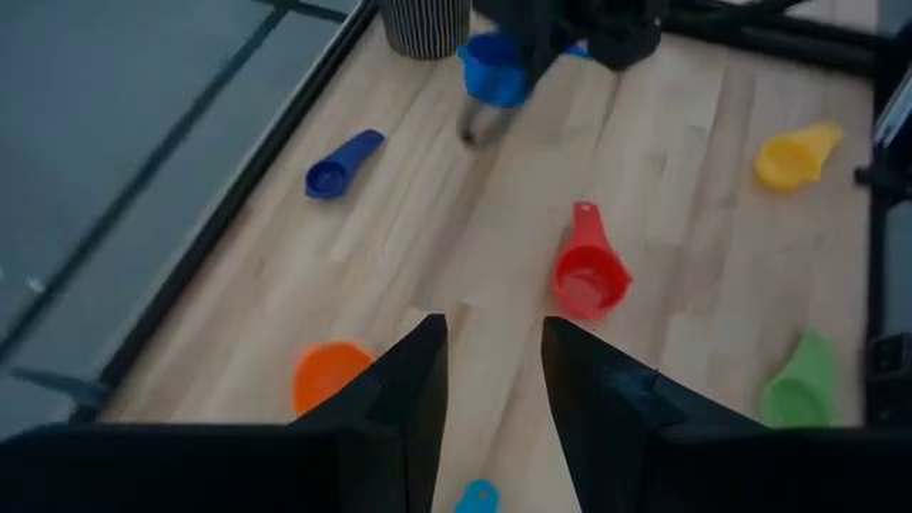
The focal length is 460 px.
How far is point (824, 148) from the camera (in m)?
0.556
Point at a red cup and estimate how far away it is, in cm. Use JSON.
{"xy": [593, 280], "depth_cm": 51.0}
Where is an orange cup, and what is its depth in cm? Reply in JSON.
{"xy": [337, 361], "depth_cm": 45.7}
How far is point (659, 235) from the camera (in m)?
0.549
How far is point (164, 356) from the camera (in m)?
0.503
